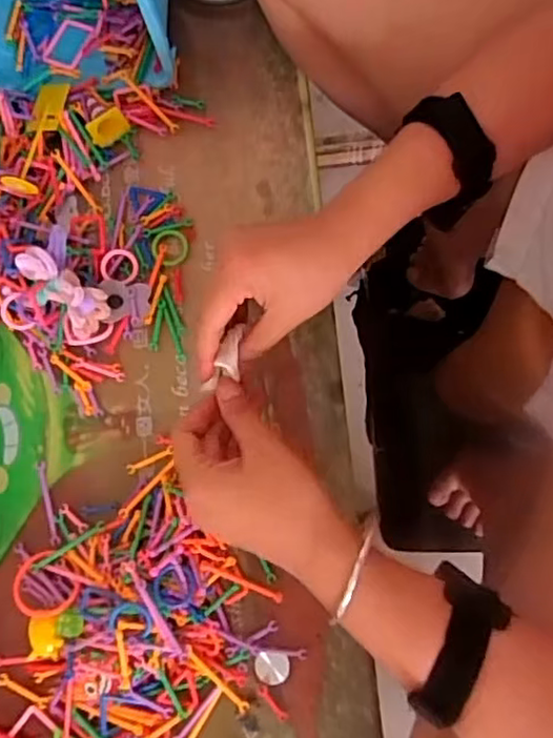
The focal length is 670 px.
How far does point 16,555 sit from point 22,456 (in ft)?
0.242

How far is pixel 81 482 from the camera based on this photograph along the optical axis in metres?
0.529

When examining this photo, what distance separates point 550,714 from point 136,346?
36.8 centimetres

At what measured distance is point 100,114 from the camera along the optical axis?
1.744ft

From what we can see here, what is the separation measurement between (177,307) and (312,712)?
12.36 inches

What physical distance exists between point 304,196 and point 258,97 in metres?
0.099

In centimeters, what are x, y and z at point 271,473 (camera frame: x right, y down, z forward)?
(-0.2, 5.8, 38.9)

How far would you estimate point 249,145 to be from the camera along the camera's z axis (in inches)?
21.39

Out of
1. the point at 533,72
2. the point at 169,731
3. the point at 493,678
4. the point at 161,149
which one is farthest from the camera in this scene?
the point at 161,149

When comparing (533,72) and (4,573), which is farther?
(4,573)

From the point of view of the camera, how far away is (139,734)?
1.631ft

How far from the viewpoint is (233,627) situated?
506 millimetres

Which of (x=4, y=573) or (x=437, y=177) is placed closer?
(x=437, y=177)

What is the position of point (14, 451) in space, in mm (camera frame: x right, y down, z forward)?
(-207, 62, 539)

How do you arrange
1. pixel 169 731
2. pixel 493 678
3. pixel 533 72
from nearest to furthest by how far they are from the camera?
pixel 493 678
pixel 533 72
pixel 169 731

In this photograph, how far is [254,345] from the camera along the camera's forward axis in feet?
1.384

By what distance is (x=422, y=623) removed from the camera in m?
0.348

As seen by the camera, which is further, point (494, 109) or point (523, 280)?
point (523, 280)

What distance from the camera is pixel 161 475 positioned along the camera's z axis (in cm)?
51.5

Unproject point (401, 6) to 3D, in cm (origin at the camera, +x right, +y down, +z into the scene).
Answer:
(8.4, -24.6, 43.0)

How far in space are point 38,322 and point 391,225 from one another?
0.293 m

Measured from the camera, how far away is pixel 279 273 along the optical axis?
1.289 ft

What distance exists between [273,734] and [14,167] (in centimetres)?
48.0
